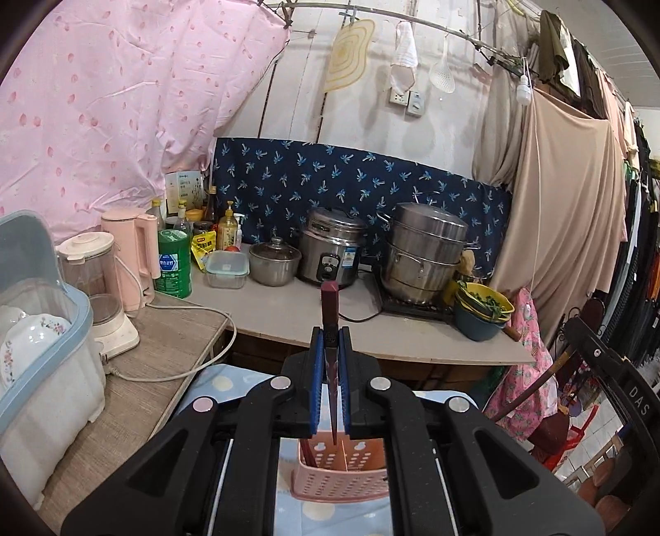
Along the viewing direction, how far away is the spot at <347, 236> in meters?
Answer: It's roughly 0.880 m from the lens.
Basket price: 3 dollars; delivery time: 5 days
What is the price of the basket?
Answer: The basket costs 3 dollars.
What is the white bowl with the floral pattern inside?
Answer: A tub with a blue rim
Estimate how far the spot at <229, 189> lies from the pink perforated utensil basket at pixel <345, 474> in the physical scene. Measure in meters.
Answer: Looks like 1.173 m.
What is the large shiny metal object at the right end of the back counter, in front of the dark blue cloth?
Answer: A stacked steamer pot
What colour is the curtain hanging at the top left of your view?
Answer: Pink
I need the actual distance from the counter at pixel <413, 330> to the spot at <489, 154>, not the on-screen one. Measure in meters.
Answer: 0.961 m
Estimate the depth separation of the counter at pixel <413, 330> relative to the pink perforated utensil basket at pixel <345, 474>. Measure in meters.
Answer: About 0.546 m further away.
